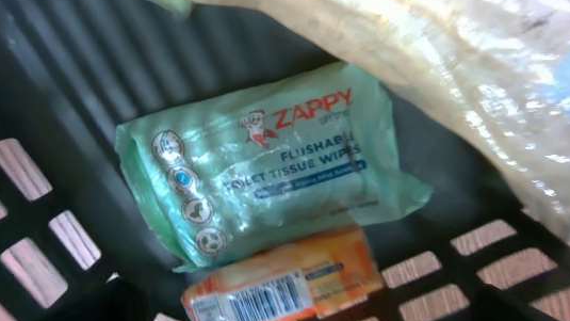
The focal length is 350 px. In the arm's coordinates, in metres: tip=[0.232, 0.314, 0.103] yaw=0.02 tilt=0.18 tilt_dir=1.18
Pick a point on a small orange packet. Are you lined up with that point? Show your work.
Small orange packet: pixel (302, 281)
Where the gripper would land: (293, 213)
Offset right in the picture ≈ 0.002 m
Offset up in the picture ≈ -0.015 m
Picture right, in the arm's axes = (cos(yaw), sin(yaw)) = (cos(0.02), sin(0.02)) = (1.000, 0.020)
Picture up, in the arm's axes = (-sin(yaw), cos(yaw)) = (-0.020, 1.000)
Move = offset right × picture right + offset up × picture up = 0.002 × (1.000, 0.020) + (-0.015) × (-0.020, 1.000) = (0.002, -0.015) m
Goal = tip + move = (0.232, 0.314) + (0.002, -0.015) = (0.234, 0.299) m
Length of the move = √(0.002² + (-0.015)²) = 0.015 m
Lined up (within 0.02 m)? 0.015 < 0.02, so yes
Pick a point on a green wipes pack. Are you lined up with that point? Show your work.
Green wipes pack: pixel (259, 166)
Where the gripper would land: (293, 213)
Offset right in the picture ≈ -0.015 m
Offset up in the picture ≈ 0.021 m
Picture right, in the arm's axes = (cos(yaw), sin(yaw)) = (cos(0.02), sin(0.02)) = (1.000, 0.020)
Picture up, in the arm's axes = (-sin(yaw), cos(yaw)) = (-0.020, 1.000)
Move = offset right × picture right + offset up × picture up = -0.015 × (1.000, 0.020) + 0.021 × (-0.020, 1.000) = (-0.015, 0.021) m
Goal = tip + move = (0.232, 0.314) + (-0.015, 0.021) = (0.217, 0.335) m
Length of the move = √((-0.015)² + 0.021²) = 0.026 m
Lined up (within 0.02 m)? 0.026 ≥ 0.02, so no
